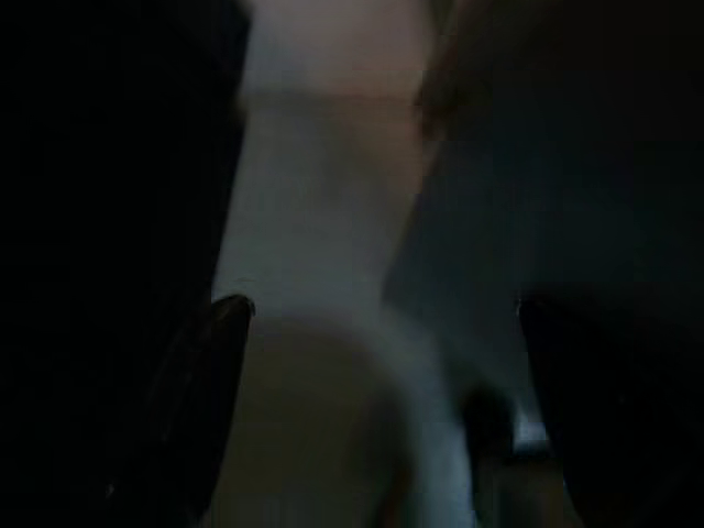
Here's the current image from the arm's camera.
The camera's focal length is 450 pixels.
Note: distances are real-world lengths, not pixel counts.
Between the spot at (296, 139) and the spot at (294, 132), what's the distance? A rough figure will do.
13 millimetres
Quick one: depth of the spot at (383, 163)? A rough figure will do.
800 millimetres
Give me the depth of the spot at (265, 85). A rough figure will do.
820 millimetres
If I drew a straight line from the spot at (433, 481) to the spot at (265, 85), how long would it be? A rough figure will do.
715 millimetres
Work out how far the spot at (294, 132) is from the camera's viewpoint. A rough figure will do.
810 millimetres
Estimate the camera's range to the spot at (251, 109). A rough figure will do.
819 millimetres
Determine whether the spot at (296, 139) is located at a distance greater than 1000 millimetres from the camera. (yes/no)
No
